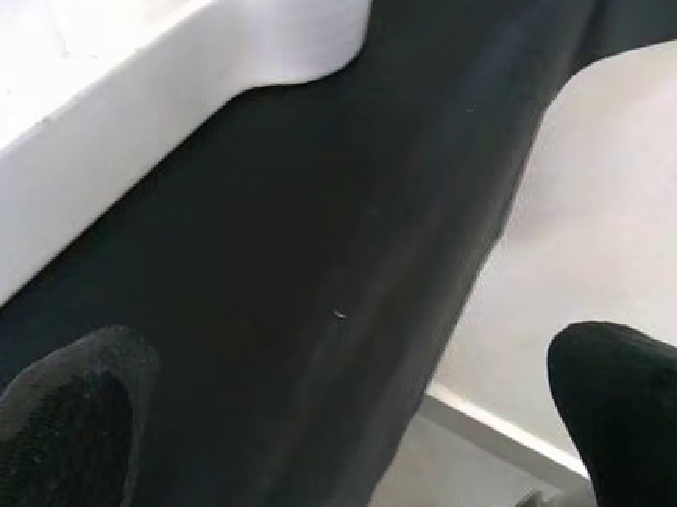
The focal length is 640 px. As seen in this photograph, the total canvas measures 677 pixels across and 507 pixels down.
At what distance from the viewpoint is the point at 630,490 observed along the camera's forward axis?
0.262 ft

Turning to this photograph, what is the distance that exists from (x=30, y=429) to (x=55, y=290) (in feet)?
0.25

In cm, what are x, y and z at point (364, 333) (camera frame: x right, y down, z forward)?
(0.6, 1.8, 14.3)

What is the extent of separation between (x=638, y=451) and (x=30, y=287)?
0.12 metres

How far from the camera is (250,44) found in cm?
17.9

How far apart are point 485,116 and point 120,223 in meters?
0.11

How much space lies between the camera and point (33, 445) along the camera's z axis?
0.07 metres

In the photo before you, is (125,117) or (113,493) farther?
(125,117)

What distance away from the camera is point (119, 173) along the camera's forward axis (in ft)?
0.50

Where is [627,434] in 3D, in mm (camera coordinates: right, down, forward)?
(37, 23, 81)

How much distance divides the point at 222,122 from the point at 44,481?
13.0cm

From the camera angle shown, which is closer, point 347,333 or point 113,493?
point 113,493

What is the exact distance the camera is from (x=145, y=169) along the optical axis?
16.3cm

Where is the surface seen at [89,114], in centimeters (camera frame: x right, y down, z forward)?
(-5.3, -2.9, 13.3)

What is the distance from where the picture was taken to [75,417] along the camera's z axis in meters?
0.07

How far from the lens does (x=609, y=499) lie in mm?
84

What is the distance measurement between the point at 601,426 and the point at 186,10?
0.427ft

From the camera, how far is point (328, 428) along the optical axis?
128 millimetres

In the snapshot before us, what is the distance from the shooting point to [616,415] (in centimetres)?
8.4

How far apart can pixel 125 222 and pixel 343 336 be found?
0.06 m
